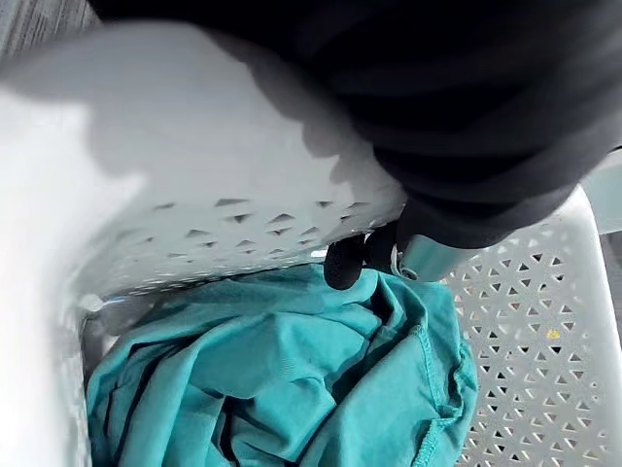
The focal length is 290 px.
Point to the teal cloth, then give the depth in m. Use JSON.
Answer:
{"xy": [292, 389], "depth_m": 0.138}

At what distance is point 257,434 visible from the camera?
134 mm

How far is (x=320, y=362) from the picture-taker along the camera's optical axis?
0.150 metres

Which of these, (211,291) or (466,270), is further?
(466,270)

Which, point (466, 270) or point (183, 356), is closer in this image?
point (183, 356)

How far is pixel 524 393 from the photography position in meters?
0.193

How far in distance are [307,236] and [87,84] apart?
0.217 feet

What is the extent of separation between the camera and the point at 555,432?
0.597 ft

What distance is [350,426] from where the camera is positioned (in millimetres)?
144

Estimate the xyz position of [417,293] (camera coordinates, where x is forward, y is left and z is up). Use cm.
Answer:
(19.2, -6.5, -3.3)

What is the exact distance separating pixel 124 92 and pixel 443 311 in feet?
0.652

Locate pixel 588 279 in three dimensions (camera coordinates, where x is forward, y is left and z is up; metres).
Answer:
(0.170, -0.159, -0.021)

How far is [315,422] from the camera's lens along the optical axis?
0.461 ft

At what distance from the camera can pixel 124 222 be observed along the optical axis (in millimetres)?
56

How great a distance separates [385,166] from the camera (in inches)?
2.55

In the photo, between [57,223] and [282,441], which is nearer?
[57,223]

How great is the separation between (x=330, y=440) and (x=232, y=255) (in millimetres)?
104
